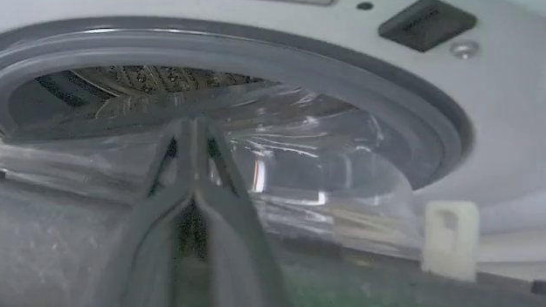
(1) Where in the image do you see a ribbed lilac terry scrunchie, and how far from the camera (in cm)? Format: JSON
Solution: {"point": null, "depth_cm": null}
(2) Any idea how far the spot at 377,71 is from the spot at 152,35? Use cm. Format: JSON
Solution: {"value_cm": 8.9}
